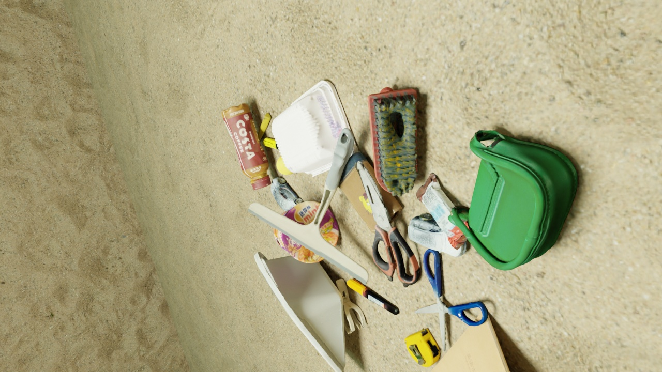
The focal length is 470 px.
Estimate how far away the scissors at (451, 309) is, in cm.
68.8
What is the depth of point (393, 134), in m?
0.609
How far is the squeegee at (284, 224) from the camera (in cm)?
75.9
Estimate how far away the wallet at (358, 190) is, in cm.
74.8
